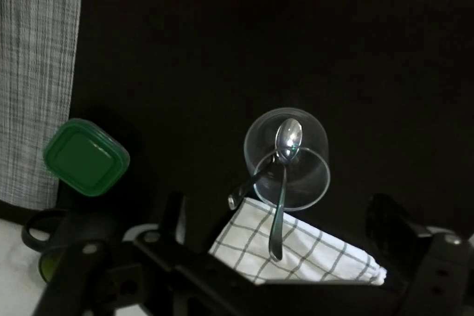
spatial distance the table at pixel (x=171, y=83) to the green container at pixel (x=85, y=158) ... 14 centimeters.
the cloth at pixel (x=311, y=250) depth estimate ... 46 centimeters.
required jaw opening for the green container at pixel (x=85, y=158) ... 9 centimeters.
